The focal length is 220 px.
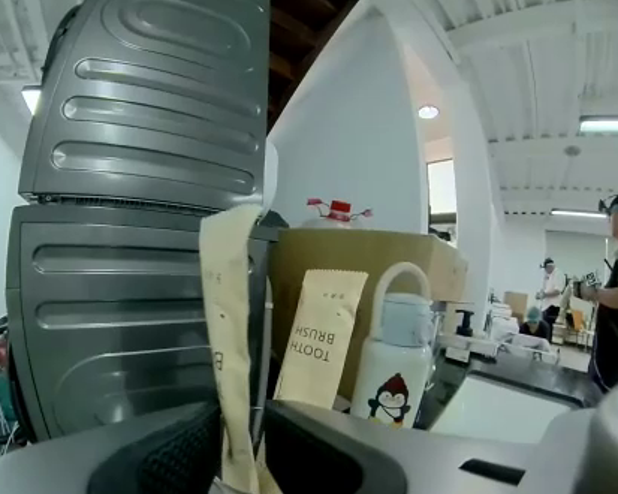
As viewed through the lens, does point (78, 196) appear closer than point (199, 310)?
Yes

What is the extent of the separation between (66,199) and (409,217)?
122.1 centimetres

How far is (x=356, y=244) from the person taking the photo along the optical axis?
60.2cm

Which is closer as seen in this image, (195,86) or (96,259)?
(96,259)

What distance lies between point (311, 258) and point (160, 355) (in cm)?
49.9

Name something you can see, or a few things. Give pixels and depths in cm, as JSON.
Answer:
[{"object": "penguin", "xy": [400, 349], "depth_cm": 23.7}]

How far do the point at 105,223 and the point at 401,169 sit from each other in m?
1.229

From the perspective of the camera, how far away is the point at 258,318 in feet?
1.613

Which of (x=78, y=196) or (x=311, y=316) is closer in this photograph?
(x=311, y=316)

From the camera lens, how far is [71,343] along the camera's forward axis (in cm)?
21.2

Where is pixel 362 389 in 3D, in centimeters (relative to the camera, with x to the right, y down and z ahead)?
(7.3, 16.6, 24.2)

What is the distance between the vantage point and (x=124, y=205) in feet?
1.008

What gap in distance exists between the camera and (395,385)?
22.7 centimetres

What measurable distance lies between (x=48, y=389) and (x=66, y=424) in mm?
80

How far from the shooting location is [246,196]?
0.474 meters

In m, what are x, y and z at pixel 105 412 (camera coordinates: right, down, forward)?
(-0.358, 0.296, 0.227)

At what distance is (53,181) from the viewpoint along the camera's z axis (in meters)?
0.213

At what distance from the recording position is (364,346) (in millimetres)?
258
